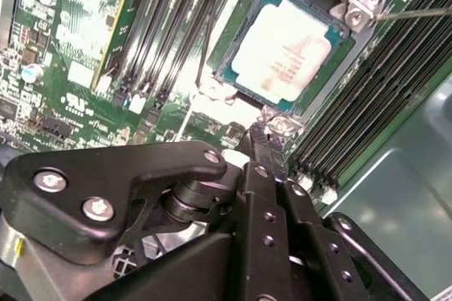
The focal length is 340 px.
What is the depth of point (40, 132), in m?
0.220
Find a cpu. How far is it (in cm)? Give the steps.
Pixel: (288, 49)
Opposite edges: (257, 93), (306, 12)
Apparent span = sqrt((306 - 257)^2 + (93 - 12)^2) = 95 px
True span: about 4.8 cm
Distance from the camera = focal length * true span / apparent span = 340 * 4.8 / 95 = 17.2 cm
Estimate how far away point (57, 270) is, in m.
0.066
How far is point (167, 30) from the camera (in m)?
0.178
